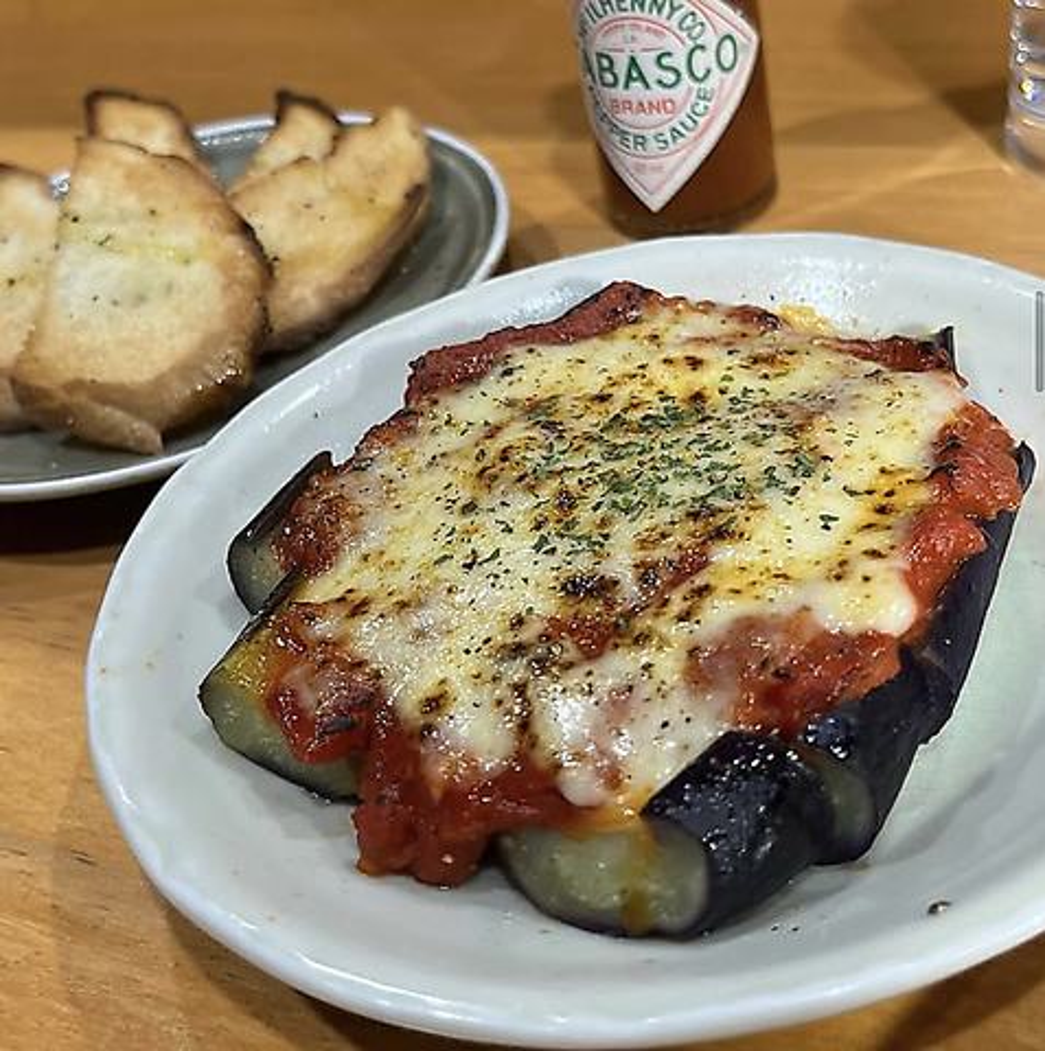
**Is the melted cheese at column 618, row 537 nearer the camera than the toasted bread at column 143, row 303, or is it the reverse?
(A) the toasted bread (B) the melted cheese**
(B) the melted cheese

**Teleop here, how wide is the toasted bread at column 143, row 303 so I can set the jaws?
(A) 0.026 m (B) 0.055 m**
(B) 0.055 m

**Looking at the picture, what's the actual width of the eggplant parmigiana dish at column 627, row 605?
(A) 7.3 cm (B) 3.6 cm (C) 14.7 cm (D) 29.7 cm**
(C) 14.7 cm

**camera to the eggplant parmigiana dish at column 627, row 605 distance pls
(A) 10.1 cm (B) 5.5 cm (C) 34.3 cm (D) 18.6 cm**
(C) 34.3 cm

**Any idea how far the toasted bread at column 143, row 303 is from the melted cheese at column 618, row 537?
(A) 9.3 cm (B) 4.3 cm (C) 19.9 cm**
(C) 19.9 cm

